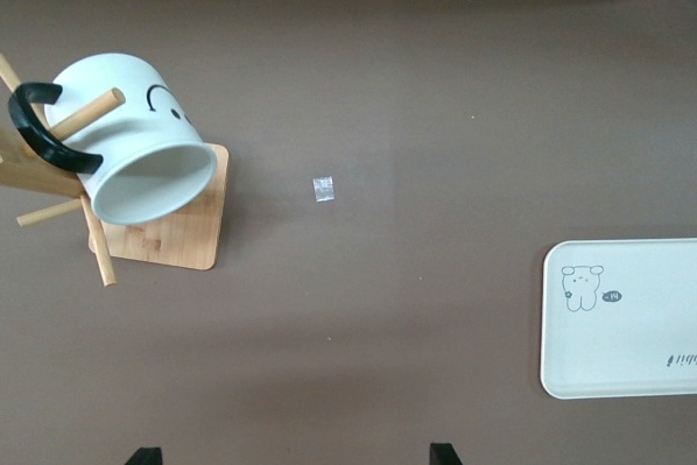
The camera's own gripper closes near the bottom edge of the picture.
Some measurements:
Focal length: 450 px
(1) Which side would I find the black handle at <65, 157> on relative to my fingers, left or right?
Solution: Left
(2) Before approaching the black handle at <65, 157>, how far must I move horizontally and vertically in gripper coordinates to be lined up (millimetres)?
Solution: Left 147 millimetres, up 129 millimetres
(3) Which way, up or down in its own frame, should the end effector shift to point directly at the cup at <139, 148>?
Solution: Up
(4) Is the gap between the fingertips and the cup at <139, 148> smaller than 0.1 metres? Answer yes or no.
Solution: No
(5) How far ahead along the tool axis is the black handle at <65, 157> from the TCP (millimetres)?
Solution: 115 millimetres
